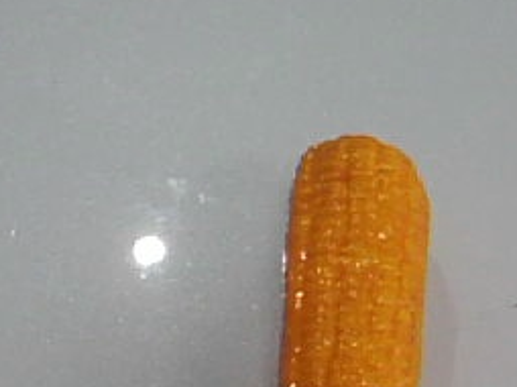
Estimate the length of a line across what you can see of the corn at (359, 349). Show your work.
Actual span: about 4.2 cm
Opposite edges: (281, 344), (421, 353)
Span in pixels = sqrt((421 - 281)^2 + (353 - 344)^2) = 140 px
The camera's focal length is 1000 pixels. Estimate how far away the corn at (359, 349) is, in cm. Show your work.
Depth = focal length * actual span / span in pixels = 1000 * 4.2 / 140 = 30.0 cm
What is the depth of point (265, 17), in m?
0.40
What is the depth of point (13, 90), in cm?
39.2
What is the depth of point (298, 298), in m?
0.30
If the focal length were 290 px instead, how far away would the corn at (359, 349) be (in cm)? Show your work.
Depth = focal length * actual span / span in pixels = 290 * 4.2 / 140 = 8.7 cm
